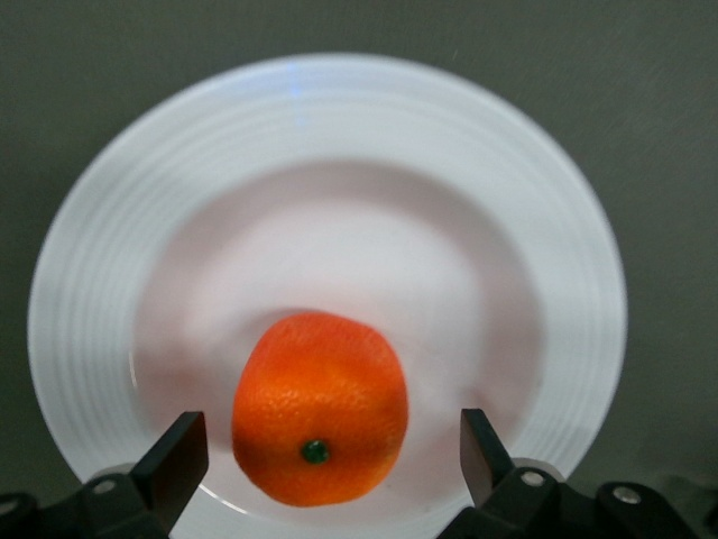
How far does the camera sit from the plate @ column 112, row 247?
Options: 6 inches | 12 inches
Answer: 6 inches
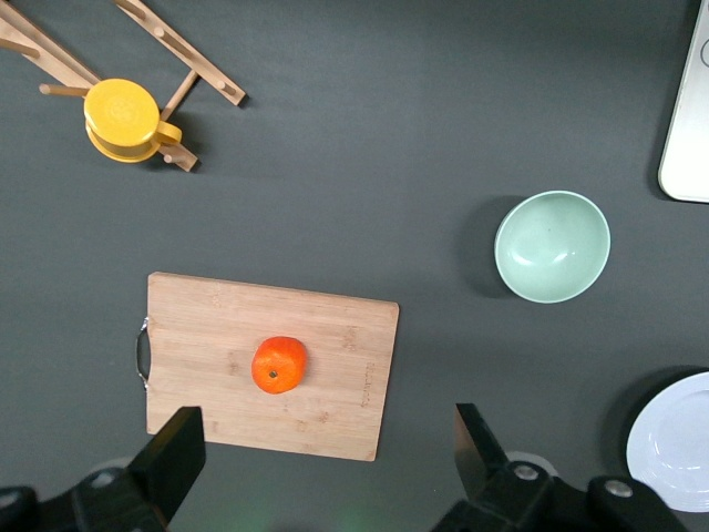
How far does the camera sit from the orange @ column 280, row 364?
Options: 11 inches | 21 inches
Answer: 21 inches
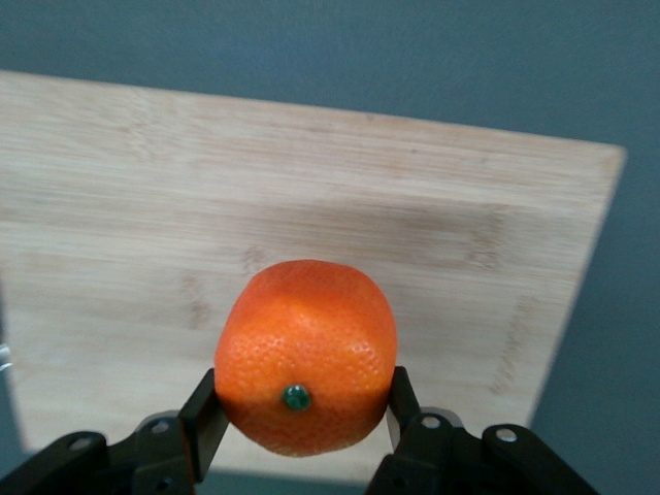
How far does the camera sit from the orange @ column 306, row 356?
Options: 8 inches | 15 inches | 3 inches | 5 inches
Answer: 5 inches
